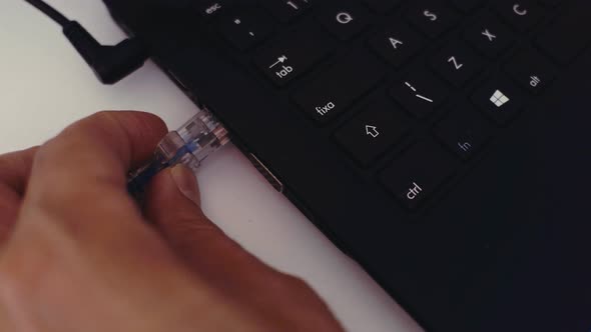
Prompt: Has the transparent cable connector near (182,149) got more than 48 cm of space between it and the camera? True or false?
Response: false

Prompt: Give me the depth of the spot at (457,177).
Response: 20.9 cm or so.

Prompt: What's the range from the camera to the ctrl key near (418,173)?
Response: I'd say 20.7 cm.

